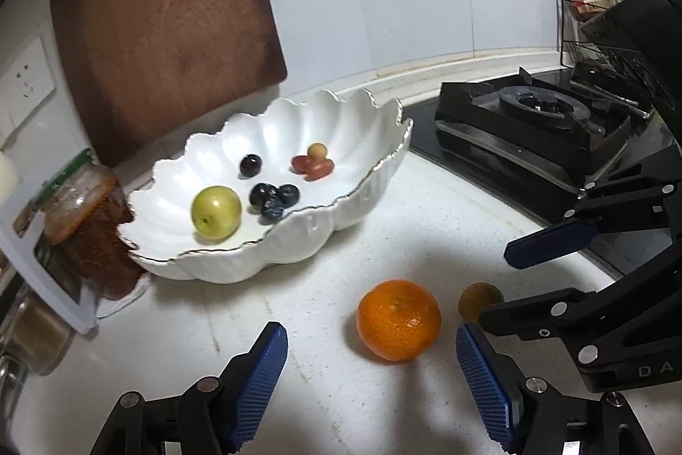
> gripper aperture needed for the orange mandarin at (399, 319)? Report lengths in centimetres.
Best guess: 4.5 centimetres.
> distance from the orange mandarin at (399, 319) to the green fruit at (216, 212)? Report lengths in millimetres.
178 millimetres or so.
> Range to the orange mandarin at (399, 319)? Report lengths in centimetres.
I'd say 14.3 centimetres.
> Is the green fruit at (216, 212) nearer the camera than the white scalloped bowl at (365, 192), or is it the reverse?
Should be the white scalloped bowl.
